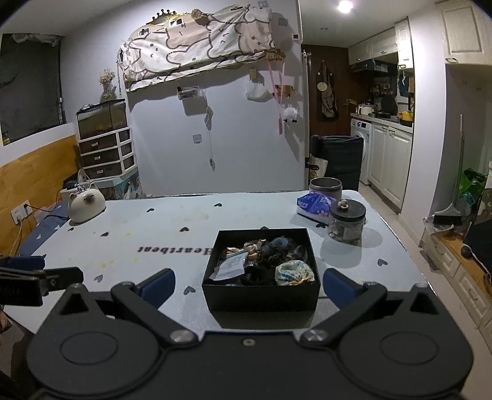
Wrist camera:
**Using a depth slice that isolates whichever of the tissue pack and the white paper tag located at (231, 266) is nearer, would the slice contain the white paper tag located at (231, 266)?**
Yes.

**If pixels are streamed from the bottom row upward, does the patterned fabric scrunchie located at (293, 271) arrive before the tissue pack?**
Yes.

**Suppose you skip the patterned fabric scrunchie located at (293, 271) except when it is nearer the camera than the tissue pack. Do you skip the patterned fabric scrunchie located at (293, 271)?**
No.

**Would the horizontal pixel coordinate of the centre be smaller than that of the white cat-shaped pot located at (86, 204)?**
No.

